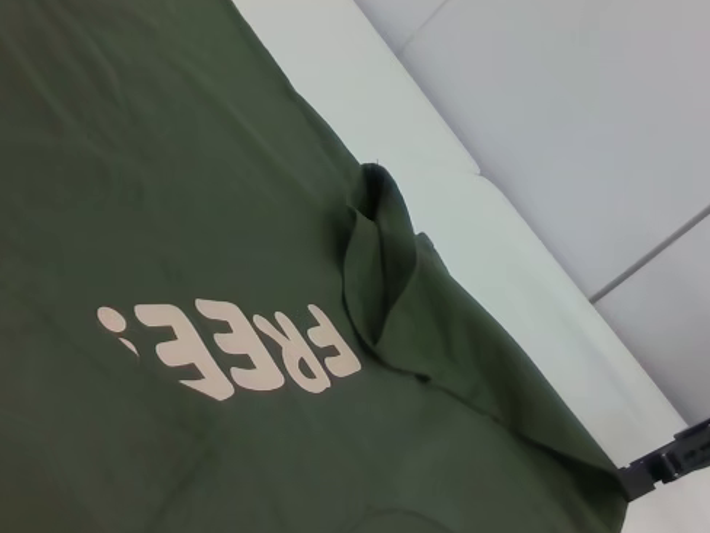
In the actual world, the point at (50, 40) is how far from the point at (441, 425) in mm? 298mm
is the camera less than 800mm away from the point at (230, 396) yes
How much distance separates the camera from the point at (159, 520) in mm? 296mm
